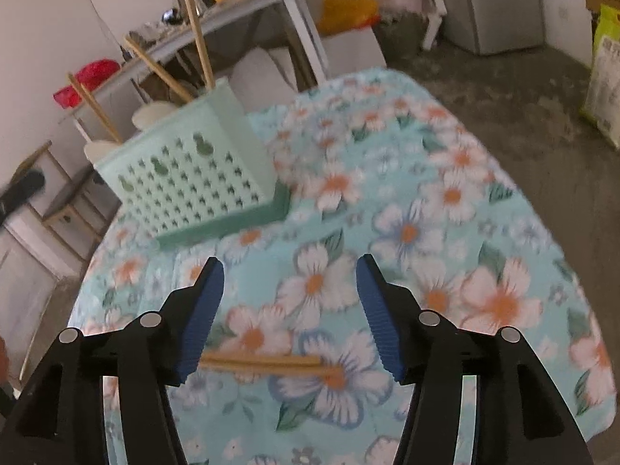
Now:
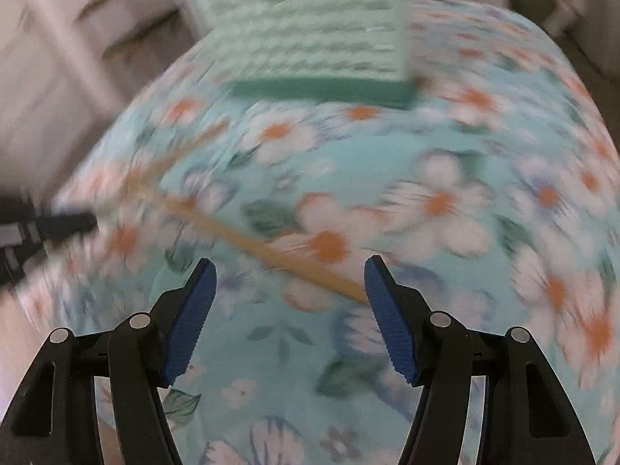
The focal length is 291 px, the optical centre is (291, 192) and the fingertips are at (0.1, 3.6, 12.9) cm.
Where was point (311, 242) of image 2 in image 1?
[241, 340]
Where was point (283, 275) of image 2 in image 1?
[230, 367]
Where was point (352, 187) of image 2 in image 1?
[256, 295]
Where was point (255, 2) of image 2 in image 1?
[148, 175]
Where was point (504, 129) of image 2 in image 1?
[360, 198]
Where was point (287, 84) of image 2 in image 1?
[195, 230]
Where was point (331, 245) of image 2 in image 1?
[253, 337]
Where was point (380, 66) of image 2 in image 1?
[252, 196]
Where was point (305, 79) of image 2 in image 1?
[206, 222]
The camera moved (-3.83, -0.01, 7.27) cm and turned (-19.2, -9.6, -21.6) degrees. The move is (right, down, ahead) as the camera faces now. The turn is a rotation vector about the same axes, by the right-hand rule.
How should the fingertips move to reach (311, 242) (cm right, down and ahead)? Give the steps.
Same point in image 1: (241, 340)
Lens distortion: too large to triangulate
Depth by eye ≈ 15.0 cm
Right of the camera = (x - centre x) · depth / focal length = (311 - 291) · 15.0 / 291 = 1.0 cm
Down from the camera = (y - centre y) · depth / focal length = (242 - 192) · 15.0 / 291 = 2.6 cm
From the fingertips = (right, down, depth) - fingertips = (1.0, 2.6, 15.0) - (0.1, 3.6, 12.9) = (0.9, -1.0, 2.1) cm
Would the fingertips close on that exact spot? no
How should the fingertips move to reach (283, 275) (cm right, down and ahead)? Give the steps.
Same point in image 1: (230, 367)
Lens distortion: too large to triangulate
Depth by eye ≈ 14.1 cm
Right of the camera ≈ -0.4 cm
Down from the camera ≈ 4.2 cm
From the fingertips = (right, down, depth) - fingertips = (-0.4, 4.2, 14.1) - (0.1, 3.6, 12.9) = (-0.5, 0.6, 1.2) cm
Would the fingertips close on that exact spot? maybe
